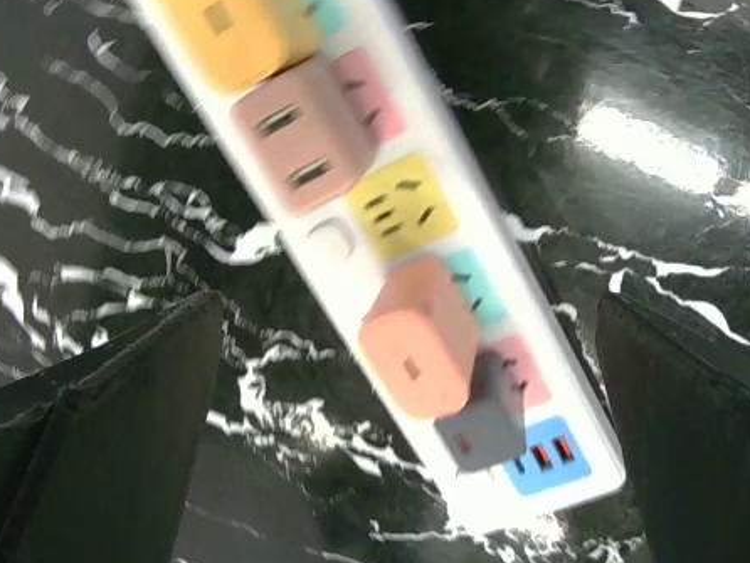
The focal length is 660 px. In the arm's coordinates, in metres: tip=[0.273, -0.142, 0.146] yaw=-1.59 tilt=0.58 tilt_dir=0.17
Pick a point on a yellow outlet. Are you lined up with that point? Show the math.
Yellow outlet: at (401, 209)
Going straight down, the gripper lands at: (442, 198)
Offset right in the image: about -0.016 m
Offset up in the image: about -0.004 m
Image right, in the arm's axes = (cos(yaw), sin(yaw)) = (cos(-1.59), sin(-1.59)) = (-0.019, -1.000)
Image up, in the arm's axes = (-sin(yaw), cos(yaw)) = (1.000, -0.019)
Move = offset right * image right + offset up * image up = -0.016 * (-0.019, -1.000) + (-0.004) * (1.000, -0.019) = (-0.004, 0.016) m
Target = tip + move = (0.273, -0.142) + (-0.004, 0.016) = (0.269, -0.126) m
Distance to move = sqrt((-0.004)^2 + 0.016^2) = 0.016 m
Lined up (within 0.02 m)? 0.016 < 0.02, so yes
